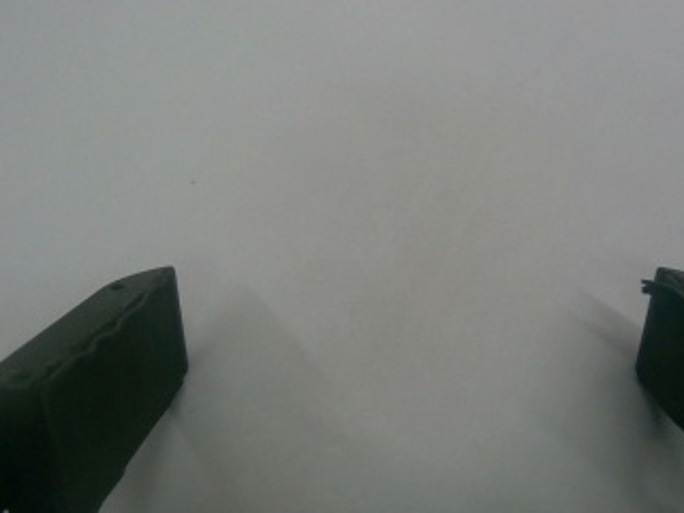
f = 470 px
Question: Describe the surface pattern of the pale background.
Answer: Plain and mostly smooth, with faint shadows

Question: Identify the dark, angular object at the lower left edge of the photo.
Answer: It is one of the gripper's fingers.

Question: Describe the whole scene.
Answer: Two dark gripper fingers reach in from the left and right edges over a plain, pale grey-white surface. Soft shadows fall on the surface near the fingers, and nothing is held between them.

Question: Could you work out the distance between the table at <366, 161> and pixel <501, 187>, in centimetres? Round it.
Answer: Best guess: 3 cm.

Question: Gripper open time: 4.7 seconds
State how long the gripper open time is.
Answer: The gripper open time is 4.7 seconds.

